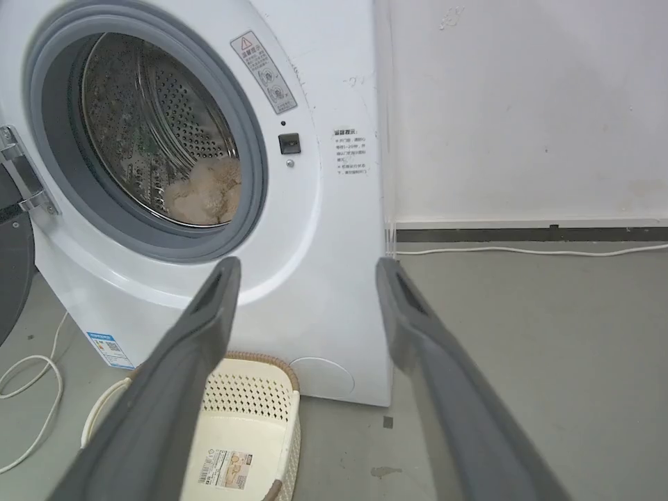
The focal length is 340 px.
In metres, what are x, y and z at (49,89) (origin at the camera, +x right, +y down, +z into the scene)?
(-0.360, -0.206, 0.387)

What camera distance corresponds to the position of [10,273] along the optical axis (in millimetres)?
443

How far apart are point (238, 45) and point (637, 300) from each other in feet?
2.937

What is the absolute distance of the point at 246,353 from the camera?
1.815 ft

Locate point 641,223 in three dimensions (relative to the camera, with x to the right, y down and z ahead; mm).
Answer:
(722, -65, 857)

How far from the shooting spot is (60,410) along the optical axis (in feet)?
2.158

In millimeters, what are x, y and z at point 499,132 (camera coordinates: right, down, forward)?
(371, -268, 809)

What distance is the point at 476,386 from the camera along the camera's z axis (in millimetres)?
73

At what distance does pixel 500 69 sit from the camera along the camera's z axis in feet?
2.412

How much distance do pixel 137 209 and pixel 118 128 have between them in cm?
13.9

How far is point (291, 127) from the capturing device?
1.167ft

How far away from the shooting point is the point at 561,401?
0.602 metres

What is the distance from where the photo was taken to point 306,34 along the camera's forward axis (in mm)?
289

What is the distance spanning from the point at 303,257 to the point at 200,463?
16.21 inches

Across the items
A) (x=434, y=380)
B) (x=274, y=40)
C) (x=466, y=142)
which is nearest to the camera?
(x=434, y=380)

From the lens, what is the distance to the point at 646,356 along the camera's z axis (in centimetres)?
64.9

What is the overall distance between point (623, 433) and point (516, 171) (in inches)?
21.92

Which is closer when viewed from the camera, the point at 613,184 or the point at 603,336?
the point at 603,336

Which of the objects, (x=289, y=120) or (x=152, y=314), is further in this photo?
(x=152, y=314)

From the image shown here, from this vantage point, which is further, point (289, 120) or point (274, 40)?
point (289, 120)

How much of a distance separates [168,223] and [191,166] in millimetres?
178

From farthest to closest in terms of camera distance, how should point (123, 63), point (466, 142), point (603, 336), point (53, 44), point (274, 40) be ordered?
point (466, 142) > point (603, 336) > point (123, 63) > point (53, 44) > point (274, 40)

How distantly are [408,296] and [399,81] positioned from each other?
79.2 cm
